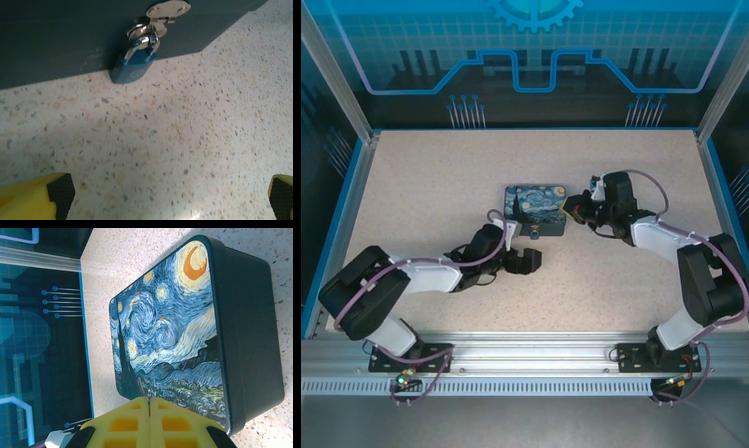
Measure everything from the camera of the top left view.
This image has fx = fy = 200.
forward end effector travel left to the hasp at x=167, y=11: 3.4 cm.
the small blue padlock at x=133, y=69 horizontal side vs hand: Left.
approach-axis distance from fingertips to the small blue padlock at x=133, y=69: 5.3 cm.
